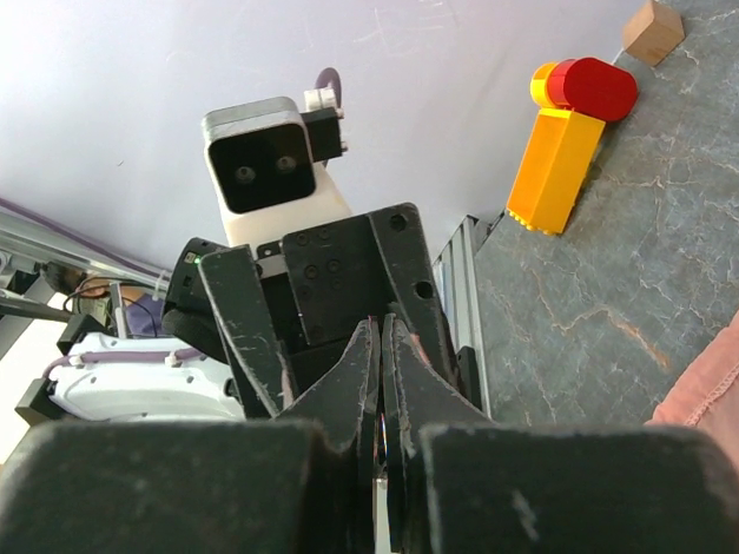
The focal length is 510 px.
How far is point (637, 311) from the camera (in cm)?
31.8
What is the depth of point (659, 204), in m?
0.334
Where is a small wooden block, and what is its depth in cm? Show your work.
Pixel: (652, 32)
Edge pixels: (633, 15), (672, 51)
Size in the image = sqrt((672 - 633)^2 + (51 - 15)^2) = 53 px
True size ≈ 4.0 cm
Distance from the camera = focal length * true size / size in the image = 510 * 4.0 / 53 = 38.5 cm
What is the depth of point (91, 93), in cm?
59.1
